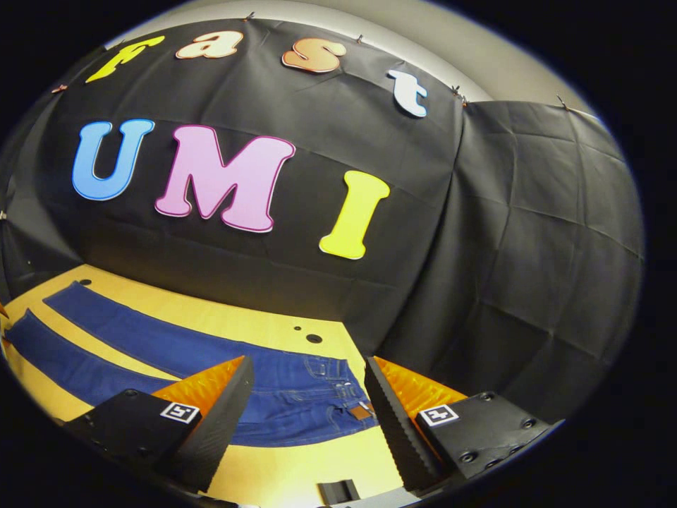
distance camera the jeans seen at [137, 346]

34.8 centimetres

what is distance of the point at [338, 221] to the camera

72.9 centimetres

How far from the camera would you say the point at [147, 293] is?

57.9 centimetres

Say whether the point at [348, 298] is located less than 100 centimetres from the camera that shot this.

Yes

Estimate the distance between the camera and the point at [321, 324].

82.8 centimetres

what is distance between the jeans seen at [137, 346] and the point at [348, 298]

74.1 centimetres

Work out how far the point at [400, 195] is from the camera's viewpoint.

78.9 centimetres

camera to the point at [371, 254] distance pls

82.3 centimetres

